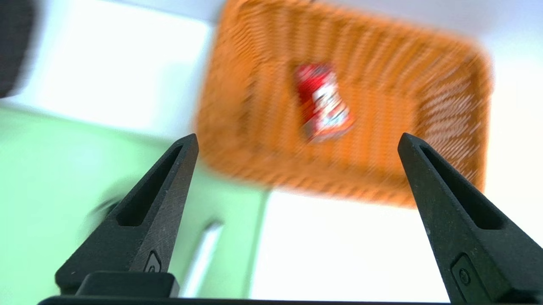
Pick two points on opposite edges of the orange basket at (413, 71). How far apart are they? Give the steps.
Actual size ≈ 29.5 cm
Edge pixels: (205, 81), (487, 124)
Size in the image = √((487 − 205)² + (124 − 81)²) = 285 px
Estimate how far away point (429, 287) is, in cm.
34.0
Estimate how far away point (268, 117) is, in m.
0.343
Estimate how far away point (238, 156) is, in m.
0.264
